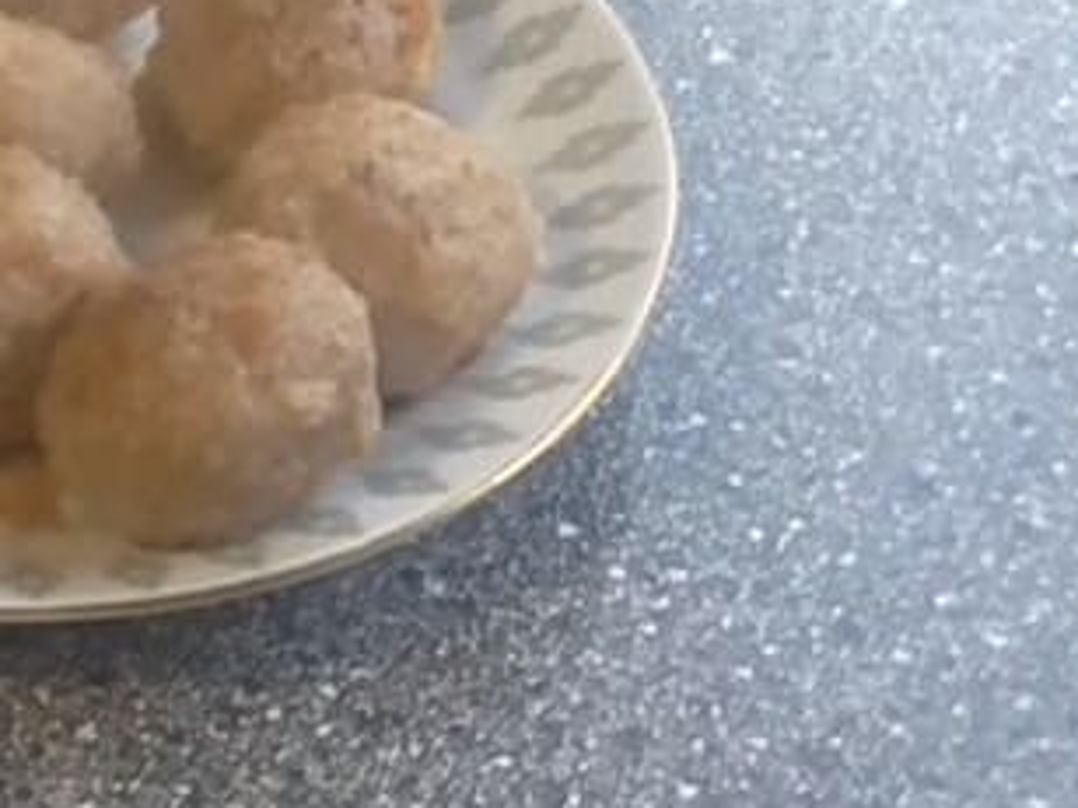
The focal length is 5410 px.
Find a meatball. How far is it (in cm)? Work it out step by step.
Location: (208, 393)
Opposite edges: (57, 480), (362, 309)
Size in pixels = sqrt((362 - 57)**2 + (480 - 309)**2) = 350 px
Physical size ~ 4.7 cm
Distance from the camera = focal length * physical size / size in pixels = 5410 * 4.7 / 350 = 72.6 cm
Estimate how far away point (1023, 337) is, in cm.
79.5
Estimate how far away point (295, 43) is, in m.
0.782
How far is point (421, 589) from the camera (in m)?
0.751
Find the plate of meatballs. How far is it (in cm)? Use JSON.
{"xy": [12, 190], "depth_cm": 74.6}
